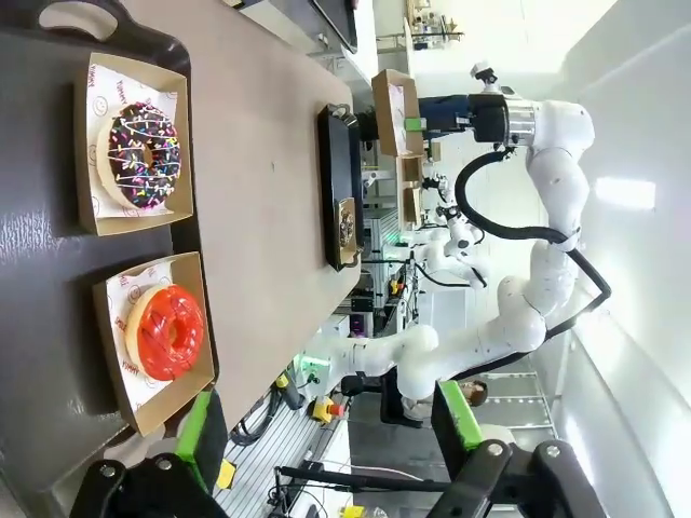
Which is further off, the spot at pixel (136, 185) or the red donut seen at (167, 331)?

red donut seen at (167, 331)

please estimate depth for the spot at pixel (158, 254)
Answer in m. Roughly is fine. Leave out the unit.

0.37

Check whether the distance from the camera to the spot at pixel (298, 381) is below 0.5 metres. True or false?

False.

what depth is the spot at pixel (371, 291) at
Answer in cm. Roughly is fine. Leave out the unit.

271

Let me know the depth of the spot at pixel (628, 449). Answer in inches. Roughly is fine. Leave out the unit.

77

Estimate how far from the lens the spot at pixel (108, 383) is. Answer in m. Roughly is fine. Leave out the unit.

0.30

